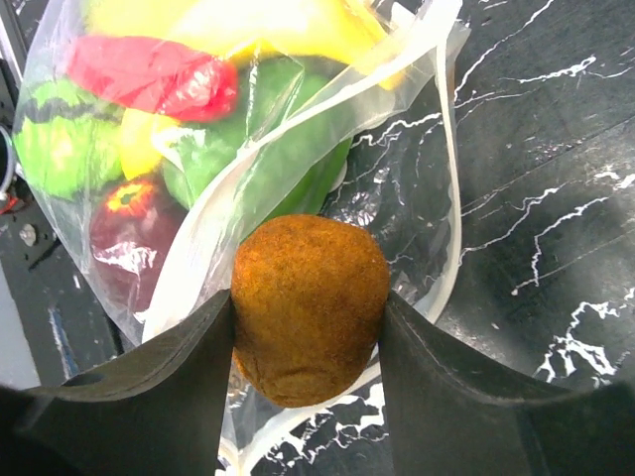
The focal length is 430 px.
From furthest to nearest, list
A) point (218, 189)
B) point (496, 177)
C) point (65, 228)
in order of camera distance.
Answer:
point (65, 228) > point (496, 177) > point (218, 189)

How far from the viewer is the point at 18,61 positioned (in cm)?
39.4

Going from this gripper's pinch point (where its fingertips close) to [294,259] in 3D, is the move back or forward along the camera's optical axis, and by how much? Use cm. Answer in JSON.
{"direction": "back", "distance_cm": 2.6}

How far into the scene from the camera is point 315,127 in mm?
173

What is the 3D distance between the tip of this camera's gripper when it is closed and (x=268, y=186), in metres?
0.047

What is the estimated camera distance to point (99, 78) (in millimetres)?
196

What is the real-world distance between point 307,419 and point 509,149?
7.06 inches

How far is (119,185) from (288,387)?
0.457ft

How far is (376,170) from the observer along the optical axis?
0.715ft

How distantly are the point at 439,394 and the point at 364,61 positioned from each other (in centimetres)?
13.3

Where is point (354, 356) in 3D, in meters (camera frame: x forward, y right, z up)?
(0.125, 0.011, -0.035)

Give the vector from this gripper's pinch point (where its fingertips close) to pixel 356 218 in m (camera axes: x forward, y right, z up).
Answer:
(0.076, 0.030, 0.029)

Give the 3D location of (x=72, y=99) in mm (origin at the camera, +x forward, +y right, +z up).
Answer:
(211, -121, 69)

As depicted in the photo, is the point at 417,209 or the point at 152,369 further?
the point at 417,209

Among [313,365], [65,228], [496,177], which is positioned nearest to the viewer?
[313,365]

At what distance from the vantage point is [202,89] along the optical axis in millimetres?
171

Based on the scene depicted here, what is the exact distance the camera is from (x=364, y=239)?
13.2cm

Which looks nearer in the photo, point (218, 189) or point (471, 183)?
point (218, 189)

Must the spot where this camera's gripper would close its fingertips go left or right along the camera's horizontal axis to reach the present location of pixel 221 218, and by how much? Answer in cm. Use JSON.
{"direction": "left", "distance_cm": 2.8}

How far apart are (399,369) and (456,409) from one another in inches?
1.71

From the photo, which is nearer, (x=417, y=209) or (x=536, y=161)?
(x=536, y=161)

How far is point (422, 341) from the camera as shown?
0.316 ft

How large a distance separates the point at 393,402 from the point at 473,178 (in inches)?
4.53

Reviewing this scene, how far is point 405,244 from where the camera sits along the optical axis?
0.696 ft

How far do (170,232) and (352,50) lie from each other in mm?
115

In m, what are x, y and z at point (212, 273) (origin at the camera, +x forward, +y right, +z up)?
(0.167, -0.041, -0.014)

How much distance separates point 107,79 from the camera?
0.193m
